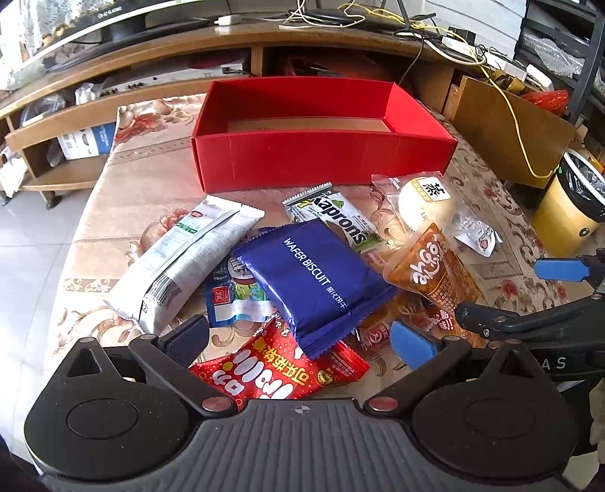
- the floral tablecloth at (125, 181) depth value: 291 mm
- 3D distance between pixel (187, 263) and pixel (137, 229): 101 mm
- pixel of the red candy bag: (280, 371)
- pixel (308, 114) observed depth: 400 mm
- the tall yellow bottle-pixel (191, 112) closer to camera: no tall yellow bottle visible
